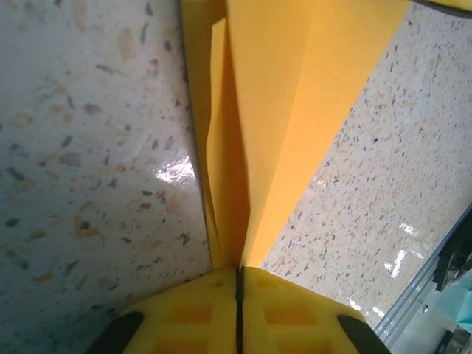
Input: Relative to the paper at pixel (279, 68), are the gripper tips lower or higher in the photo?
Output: Lower.
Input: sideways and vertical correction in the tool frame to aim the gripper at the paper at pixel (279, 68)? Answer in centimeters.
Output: 0.9 cm right and 6.5 cm up.
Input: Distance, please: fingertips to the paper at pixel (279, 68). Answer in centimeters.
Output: ~6.6 cm.
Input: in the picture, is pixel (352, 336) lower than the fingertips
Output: Yes.
